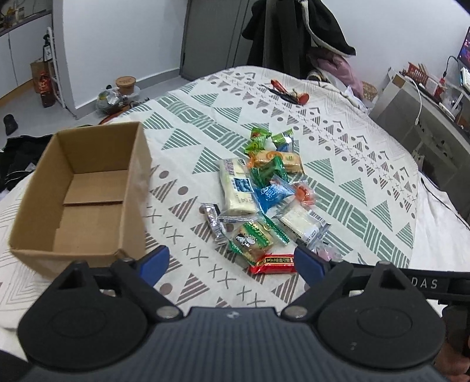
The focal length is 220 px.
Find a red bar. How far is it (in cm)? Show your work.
Location: (276, 264)
Edges: (271, 253), (272, 274)
Size in the image = √((272 − 271)² + (274 − 253)²) = 21 px
True size ≈ 2.7 cm
Depth = focal length × true size / size in the image = 220 × 2.7 / 21 = 28.3 cm
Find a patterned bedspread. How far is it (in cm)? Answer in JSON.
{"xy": [338, 153], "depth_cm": 47.6}
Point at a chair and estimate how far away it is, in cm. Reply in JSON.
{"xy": [297, 35], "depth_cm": 61.8}
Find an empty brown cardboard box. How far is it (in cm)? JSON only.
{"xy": [79, 191], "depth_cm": 29.8}
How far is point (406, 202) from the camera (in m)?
0.422
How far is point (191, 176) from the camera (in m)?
0.356
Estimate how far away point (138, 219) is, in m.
0.235
